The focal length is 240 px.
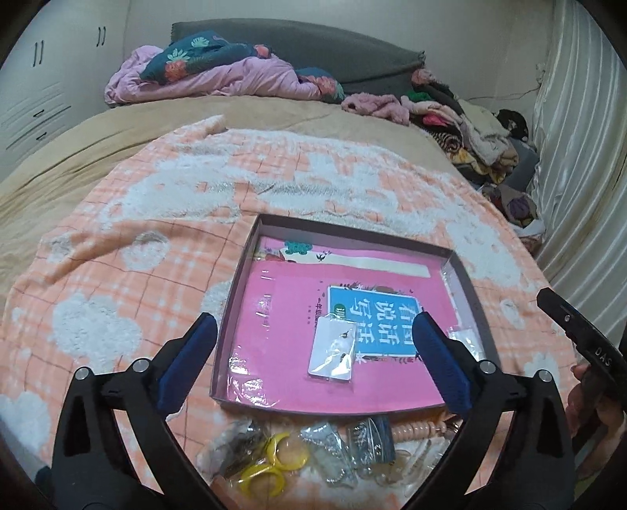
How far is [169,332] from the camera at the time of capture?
201 millimetres

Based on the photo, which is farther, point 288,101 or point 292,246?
point 288,101

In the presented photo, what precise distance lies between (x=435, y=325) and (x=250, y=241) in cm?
22.3

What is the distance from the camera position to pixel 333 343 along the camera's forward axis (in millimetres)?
222

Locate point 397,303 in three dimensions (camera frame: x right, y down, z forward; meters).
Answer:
(0.105, 0.066, 0.284)

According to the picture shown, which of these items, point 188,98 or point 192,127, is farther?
point 188,98

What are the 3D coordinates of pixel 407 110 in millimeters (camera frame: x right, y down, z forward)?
(589, -868, 1244)

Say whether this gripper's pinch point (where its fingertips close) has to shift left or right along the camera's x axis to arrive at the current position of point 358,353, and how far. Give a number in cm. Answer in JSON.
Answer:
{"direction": "right", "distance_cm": 4.7}

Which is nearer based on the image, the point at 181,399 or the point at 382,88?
the point at 181,399

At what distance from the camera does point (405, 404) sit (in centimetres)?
19.4

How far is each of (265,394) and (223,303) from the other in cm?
10.7

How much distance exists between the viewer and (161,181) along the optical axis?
0.38 metres

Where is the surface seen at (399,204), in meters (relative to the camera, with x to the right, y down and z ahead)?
(0.186, -0.098, 0.489)

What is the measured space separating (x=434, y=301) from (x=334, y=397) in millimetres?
196

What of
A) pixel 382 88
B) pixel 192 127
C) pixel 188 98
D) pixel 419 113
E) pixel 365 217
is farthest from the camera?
pixel 382 88

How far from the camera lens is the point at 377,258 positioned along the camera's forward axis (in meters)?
0.34

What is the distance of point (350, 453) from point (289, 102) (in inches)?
53.17

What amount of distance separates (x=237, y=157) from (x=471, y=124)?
5.478 ft

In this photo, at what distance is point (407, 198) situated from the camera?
20.43 inches

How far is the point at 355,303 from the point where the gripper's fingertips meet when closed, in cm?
15.2

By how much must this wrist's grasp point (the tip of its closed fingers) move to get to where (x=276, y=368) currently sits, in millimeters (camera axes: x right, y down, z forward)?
(-34, 75, 73)

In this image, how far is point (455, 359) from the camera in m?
0.07

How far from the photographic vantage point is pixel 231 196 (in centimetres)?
37.3

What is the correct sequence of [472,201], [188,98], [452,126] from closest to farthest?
[472,201] < [188,98] < [452,126]

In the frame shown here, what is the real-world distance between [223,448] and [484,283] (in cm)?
44.7

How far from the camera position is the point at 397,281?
0.31 metres

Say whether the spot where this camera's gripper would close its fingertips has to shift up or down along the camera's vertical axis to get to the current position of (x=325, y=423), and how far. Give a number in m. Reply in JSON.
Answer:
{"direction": "down", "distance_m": 0.106}
